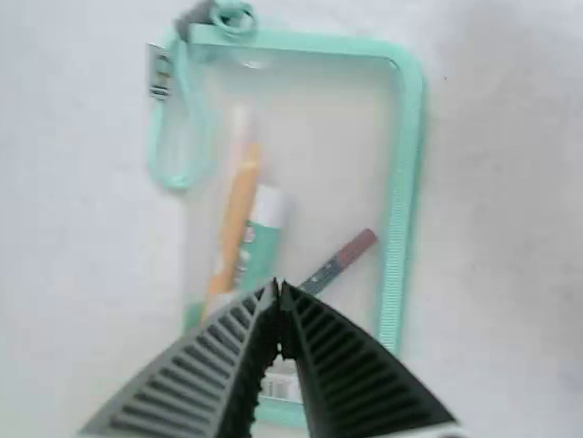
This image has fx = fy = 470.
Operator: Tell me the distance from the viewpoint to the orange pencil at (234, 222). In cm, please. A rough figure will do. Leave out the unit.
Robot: 29
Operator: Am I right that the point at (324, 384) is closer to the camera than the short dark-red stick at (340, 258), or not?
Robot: Yes
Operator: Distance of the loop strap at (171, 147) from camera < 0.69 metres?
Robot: Yes
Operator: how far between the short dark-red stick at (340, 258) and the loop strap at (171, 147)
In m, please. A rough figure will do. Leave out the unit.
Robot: 0.13
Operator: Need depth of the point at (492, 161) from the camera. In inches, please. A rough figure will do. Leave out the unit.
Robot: 10
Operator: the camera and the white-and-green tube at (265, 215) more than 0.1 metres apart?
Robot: Yes
